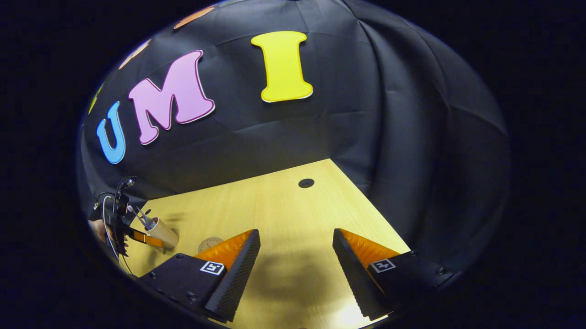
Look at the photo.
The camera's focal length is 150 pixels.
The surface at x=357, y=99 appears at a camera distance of 44 cm.
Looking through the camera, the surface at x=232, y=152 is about 50 cm away.
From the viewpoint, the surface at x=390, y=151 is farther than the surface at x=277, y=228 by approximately 12 cm.
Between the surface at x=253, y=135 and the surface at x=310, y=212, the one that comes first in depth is the surface at x=310, y=212.
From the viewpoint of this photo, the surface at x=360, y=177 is 60 cm away.
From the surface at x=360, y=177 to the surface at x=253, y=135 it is 48 cm.
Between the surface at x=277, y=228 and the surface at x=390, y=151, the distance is 46 cm.
